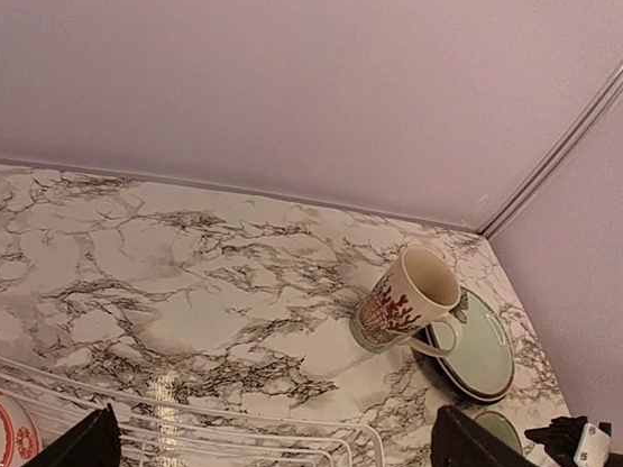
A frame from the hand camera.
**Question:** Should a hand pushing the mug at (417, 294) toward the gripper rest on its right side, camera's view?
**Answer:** yes

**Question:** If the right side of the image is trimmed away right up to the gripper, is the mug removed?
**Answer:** yes

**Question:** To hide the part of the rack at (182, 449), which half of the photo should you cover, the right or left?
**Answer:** left

